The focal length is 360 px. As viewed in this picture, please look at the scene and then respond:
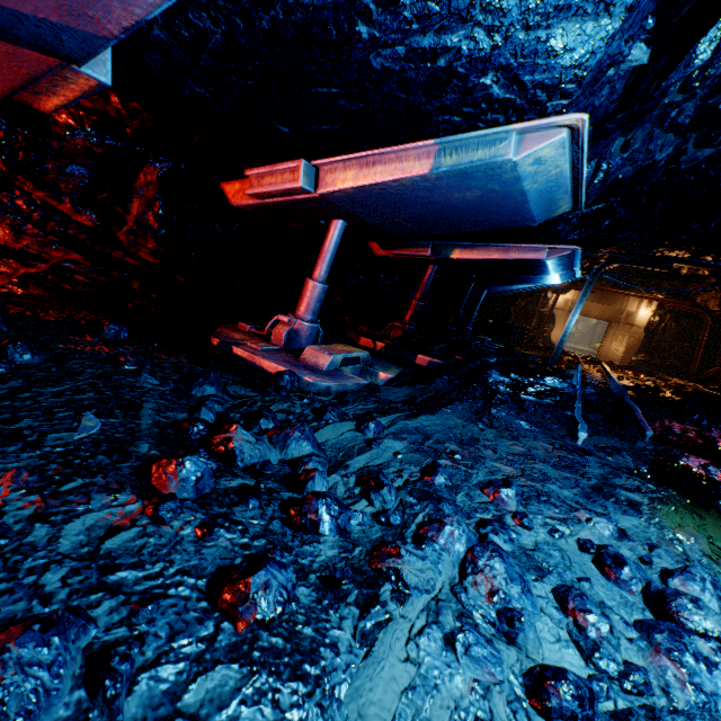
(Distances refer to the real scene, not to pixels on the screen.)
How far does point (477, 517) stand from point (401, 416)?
1277 mm

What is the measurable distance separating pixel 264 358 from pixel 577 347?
38.3 m

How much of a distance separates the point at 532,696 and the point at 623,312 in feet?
78.4

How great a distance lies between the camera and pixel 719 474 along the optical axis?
4070 millimetres

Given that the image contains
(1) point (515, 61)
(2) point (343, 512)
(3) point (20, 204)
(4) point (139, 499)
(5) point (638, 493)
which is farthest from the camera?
(3) point (20, 204)

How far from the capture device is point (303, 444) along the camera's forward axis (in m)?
2.12

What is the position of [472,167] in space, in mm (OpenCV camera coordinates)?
(745, -1283, 2395)

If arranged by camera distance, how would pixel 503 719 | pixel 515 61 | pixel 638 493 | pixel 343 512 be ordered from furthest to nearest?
pixel 638 493 > pixel 515 61 > pixel 343 512 > pixel 503 719

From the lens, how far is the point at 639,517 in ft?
8.25

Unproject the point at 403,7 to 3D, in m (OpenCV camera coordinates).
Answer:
(0.19, -1.56, 1.60)

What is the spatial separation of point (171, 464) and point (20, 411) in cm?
80

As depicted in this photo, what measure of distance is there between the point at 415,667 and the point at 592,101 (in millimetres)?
3296

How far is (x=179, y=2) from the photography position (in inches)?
62.3

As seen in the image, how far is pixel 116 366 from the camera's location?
7.82ft

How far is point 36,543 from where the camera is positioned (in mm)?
1062

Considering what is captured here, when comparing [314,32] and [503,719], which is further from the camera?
[314,32]

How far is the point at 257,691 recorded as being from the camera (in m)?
0.87

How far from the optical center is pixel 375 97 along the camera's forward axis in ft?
7.22

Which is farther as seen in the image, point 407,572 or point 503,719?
point 407,572

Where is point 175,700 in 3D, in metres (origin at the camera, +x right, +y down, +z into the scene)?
(-0.41, 0.76, 0.81)

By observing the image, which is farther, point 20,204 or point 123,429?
point 20,204

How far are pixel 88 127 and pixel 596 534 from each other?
550cm

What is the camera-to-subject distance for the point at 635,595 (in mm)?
1760
